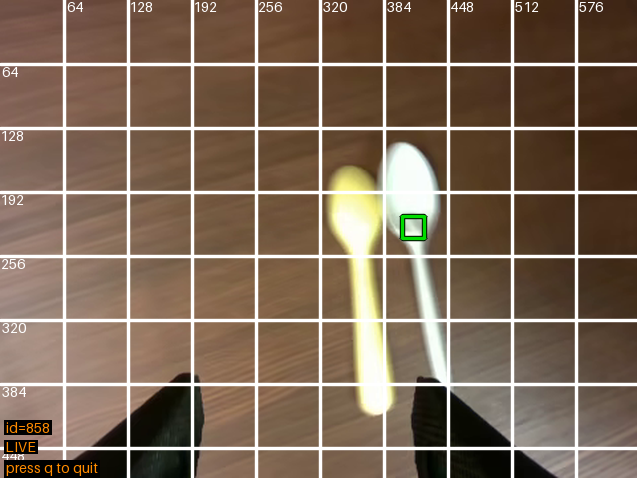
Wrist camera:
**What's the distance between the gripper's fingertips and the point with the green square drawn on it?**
Around 201 mm, I'd say.

